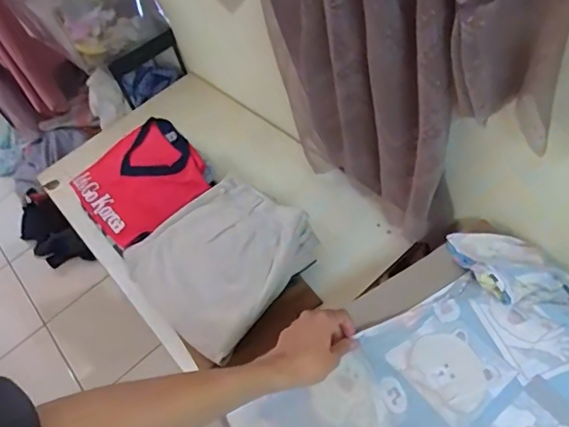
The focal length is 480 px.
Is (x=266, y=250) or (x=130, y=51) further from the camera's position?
(x=130, y=51)

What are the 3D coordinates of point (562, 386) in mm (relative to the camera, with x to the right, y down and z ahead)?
(338, 210, 587)

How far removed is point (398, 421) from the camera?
59.3 centimetres

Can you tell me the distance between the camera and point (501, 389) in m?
0.598

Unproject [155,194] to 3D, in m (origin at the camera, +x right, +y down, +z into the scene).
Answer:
(-0.261, -0.037, 0.974)

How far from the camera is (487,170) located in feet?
2.387

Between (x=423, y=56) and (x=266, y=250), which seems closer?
(x=423, y=56)

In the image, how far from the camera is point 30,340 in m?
2.018

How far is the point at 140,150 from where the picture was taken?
41.10 inches

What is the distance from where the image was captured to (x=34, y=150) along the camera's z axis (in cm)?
228.3

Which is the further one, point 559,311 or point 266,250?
point 266,250

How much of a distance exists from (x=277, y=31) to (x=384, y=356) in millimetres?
519

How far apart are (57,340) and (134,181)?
133.7 cm

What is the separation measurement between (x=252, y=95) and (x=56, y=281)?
123.7 cm

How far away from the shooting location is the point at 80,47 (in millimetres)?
1272

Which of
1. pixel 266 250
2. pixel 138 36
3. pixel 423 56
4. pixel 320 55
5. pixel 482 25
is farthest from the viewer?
pixel 138 36

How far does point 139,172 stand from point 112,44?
48.4 cm

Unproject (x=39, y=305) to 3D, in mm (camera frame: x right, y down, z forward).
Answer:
(-1045, 393, 2064)

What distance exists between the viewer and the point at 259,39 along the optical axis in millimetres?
1309

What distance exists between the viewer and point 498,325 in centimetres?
64.6

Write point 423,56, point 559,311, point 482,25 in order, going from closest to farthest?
point 482,25 < point 423,56 < point 559,311

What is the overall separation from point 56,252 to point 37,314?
0.948 ft

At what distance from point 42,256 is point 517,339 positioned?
1958 millimetres
